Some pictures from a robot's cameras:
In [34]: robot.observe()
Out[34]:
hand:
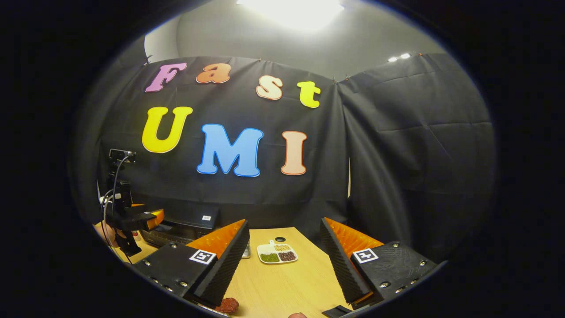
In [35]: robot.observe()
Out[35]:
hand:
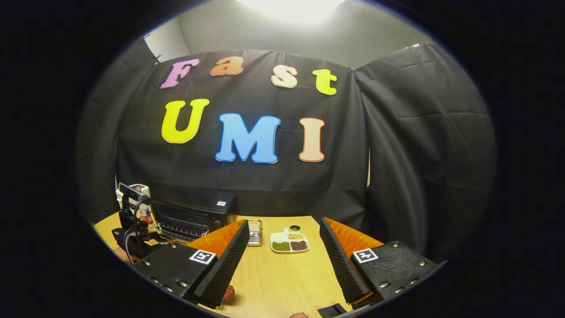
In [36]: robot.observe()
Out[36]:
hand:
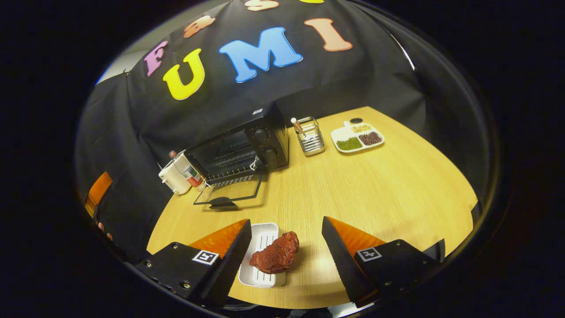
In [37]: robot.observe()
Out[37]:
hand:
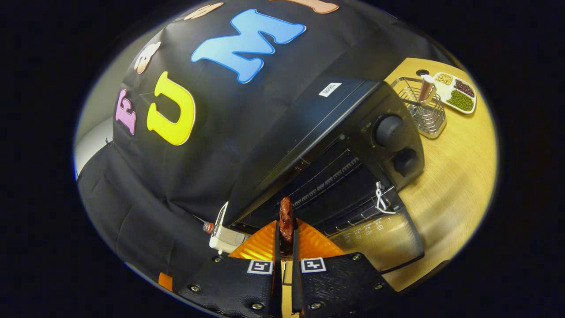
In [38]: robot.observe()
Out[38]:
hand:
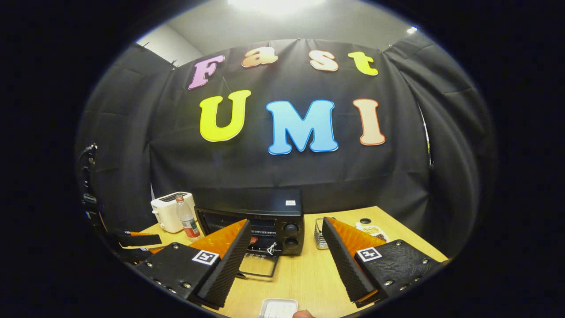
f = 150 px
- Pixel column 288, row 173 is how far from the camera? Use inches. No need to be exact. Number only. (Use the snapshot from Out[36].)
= 16
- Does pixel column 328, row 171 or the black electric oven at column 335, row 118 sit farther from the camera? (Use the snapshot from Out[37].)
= pixel column 328, row 171
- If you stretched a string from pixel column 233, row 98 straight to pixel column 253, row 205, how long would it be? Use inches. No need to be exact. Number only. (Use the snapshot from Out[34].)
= 29
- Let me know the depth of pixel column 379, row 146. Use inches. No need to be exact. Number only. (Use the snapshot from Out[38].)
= 25
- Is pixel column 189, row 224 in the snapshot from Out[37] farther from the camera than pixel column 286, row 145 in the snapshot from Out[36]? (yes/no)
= Yes.
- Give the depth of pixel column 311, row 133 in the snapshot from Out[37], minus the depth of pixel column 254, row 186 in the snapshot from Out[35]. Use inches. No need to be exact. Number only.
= -25
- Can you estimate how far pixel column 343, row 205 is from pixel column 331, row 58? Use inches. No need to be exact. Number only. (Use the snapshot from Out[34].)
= 69
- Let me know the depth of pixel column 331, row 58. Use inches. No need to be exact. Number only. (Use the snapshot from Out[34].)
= 46
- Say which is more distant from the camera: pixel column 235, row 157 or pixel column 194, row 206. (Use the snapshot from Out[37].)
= pixel column 194, row 206
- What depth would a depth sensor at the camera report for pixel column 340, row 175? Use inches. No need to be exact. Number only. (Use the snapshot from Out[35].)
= 33
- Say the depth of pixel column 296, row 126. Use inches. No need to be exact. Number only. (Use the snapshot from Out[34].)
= 35
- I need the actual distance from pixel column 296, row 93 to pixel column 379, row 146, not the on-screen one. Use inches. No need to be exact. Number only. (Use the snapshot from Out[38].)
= 22
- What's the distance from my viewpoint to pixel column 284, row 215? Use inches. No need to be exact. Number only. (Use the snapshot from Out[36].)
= 12
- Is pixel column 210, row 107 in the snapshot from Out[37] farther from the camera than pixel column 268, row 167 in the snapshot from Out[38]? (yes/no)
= No.
